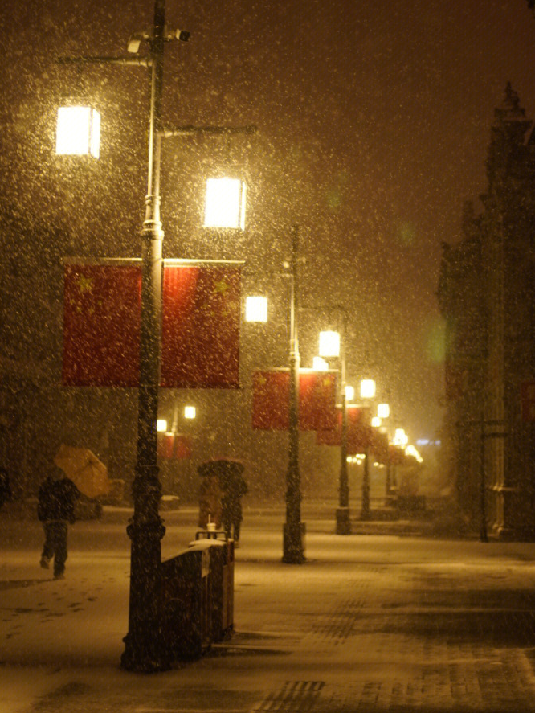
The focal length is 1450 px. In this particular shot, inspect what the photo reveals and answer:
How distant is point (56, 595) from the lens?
2191 cm

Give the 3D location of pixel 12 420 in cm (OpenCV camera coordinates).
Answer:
(-975, 244, 5637)

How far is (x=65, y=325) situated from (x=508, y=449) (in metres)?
28.3

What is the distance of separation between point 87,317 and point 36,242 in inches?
1652

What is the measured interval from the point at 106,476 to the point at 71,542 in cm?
917

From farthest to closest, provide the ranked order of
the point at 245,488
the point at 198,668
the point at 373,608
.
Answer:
the point at 245,488 → the point at 373,608 → the point at 198,668

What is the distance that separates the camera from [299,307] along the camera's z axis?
33336 mm

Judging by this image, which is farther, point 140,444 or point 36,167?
point 36,167

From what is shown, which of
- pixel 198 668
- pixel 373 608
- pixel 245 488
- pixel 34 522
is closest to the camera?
pixel 198 668

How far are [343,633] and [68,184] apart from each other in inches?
1698

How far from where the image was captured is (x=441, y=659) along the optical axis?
14.9 metres

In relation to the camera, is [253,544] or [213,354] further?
[253,544]

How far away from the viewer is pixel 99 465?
27.0 metres

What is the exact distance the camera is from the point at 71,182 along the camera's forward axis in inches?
2303

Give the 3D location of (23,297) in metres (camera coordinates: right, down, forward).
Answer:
(-9.25, -2.27, 55.66)

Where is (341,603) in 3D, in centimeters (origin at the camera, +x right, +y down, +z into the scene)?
(106, 353, 2107)

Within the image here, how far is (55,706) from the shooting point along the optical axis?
11.9 meters

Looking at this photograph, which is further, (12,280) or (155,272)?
(12,280)

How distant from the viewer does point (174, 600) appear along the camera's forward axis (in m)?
14.3

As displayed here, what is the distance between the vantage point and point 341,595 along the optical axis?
22408mm

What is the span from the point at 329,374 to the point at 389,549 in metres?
5.04

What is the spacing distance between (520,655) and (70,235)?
45.3 m

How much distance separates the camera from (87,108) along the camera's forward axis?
47.0 ft
